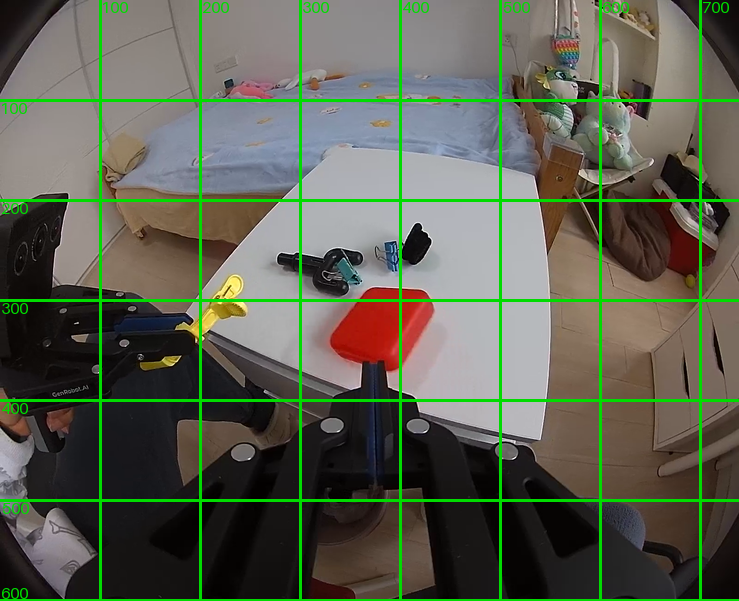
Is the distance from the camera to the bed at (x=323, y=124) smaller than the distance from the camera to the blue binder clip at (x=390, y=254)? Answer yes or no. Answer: no
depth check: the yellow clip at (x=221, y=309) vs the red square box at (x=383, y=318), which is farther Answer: the red square box
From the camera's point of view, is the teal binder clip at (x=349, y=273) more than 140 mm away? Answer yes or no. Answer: yes
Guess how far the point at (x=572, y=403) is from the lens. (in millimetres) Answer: about 585 mm
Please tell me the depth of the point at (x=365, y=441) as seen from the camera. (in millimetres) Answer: about 76 mm
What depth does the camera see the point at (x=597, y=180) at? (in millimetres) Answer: about 739 mm
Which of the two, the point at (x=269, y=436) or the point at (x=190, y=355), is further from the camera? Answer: the point at (x=269, y=436)
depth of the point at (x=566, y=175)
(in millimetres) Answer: about 350 mm
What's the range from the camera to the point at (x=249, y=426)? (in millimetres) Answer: about 541 mm
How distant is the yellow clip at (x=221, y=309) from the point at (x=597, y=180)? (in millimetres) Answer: about 1199 mm
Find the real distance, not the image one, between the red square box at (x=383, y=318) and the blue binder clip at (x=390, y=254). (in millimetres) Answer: about 73 mm
